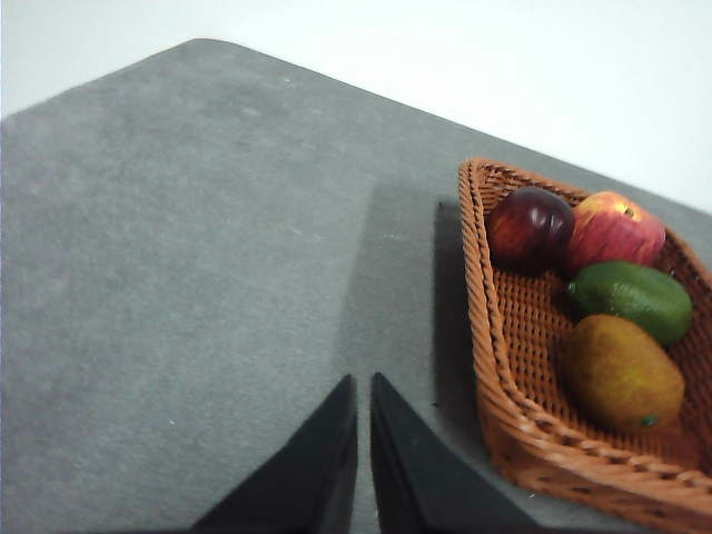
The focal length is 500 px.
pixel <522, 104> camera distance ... 27 in.
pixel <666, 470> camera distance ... 8 in.
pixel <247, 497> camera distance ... 3 in.
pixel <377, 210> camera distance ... 17 in.
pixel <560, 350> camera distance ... 13 in.
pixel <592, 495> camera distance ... 9 in.
